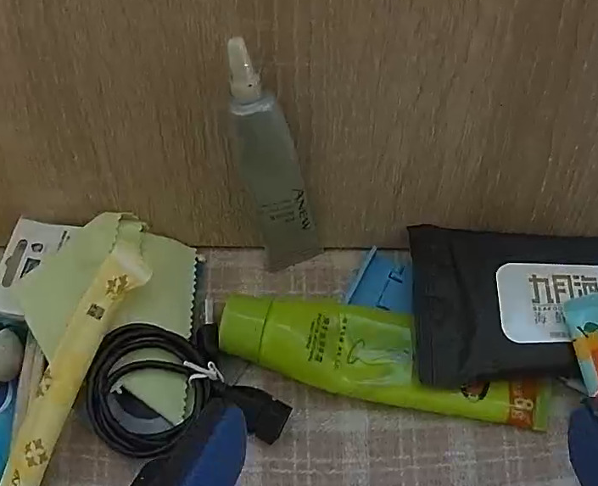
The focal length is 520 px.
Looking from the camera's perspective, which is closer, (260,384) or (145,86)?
(145,86)

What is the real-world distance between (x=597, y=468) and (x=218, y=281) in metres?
0.19

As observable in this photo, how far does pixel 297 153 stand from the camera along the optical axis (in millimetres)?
201

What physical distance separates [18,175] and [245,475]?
0.16 metres

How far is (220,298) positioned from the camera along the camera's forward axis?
0.820 feet

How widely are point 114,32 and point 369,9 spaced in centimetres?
8.5

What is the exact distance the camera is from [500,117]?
19.2 cm

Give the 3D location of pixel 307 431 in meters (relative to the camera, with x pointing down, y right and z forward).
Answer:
(0.085, 0.002, 0.227)

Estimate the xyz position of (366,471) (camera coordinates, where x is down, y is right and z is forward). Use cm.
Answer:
(10.2, 2.7, 21.5)

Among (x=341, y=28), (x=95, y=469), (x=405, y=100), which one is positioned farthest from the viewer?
(x=95, y=469)

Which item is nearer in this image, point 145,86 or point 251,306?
point 145,86

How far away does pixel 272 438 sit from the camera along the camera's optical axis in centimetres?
21.4

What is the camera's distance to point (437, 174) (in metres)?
0.21

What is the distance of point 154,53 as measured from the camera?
165 mm

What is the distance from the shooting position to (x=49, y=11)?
14.9 centimetres

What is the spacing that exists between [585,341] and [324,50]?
0.537 feet

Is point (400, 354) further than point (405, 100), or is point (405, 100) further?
point (400, 354)

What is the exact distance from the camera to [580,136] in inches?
7.87

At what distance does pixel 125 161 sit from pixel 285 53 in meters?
0.08

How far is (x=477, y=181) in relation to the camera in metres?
0.22

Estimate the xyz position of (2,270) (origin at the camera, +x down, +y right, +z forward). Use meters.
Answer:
(0.012, -0.151, 0.232)

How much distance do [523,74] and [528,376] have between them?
0.13 meters

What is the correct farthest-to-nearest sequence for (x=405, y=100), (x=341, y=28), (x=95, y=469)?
(x=95, y=469), (x=405, y=100), (x=341, y=28)
